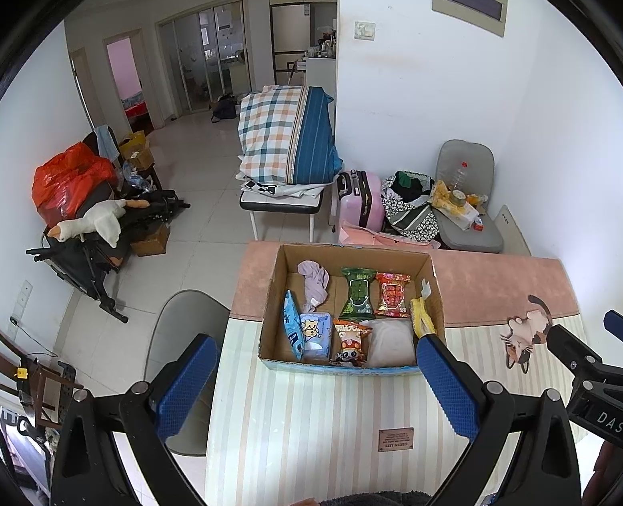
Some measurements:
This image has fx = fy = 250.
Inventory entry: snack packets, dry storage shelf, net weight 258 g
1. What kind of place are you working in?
A room in a home
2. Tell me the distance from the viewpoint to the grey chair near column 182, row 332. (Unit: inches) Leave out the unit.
17.3
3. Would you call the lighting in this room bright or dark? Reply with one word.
Bright
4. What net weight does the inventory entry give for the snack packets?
The entry gives a net weight of 258 g.
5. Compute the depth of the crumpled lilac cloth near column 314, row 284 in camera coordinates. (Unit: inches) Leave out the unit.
20.7
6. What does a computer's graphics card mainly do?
Renders images for the display
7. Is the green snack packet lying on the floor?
No, it's in the box.
